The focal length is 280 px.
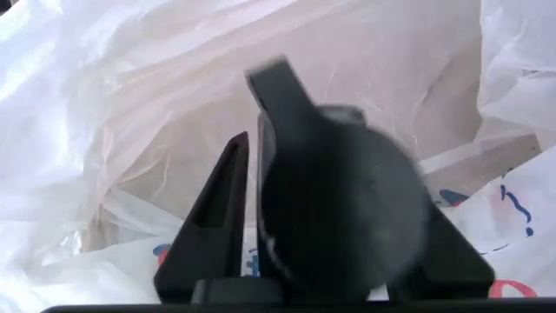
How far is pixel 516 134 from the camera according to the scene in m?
0.174

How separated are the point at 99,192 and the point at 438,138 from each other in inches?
8.84

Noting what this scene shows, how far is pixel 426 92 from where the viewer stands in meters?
0.204

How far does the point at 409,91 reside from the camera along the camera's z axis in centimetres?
20.5

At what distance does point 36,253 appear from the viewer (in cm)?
15.4

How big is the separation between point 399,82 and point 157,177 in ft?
0.597

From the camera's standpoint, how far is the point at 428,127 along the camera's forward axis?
0.663ft

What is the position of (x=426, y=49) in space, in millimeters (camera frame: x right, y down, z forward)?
(104, -72, 194)

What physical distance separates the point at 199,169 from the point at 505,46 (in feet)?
0.676

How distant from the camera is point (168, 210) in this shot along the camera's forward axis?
0.195m

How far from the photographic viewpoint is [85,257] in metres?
0.170

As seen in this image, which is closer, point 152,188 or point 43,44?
point 43,44

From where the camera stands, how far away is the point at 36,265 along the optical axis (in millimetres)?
155

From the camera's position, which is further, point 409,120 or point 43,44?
point 409,120

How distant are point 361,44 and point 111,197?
18.8 cm

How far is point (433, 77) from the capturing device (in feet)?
0.661

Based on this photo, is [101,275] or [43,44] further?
[101,275]

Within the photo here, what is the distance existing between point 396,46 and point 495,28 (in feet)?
0.179

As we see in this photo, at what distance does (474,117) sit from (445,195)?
0.192 feet

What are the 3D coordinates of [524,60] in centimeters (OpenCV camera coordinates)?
(13.9, -5.3, 15.8)

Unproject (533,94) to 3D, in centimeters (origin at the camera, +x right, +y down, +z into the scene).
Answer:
(14.6, -3.5, 15.9)
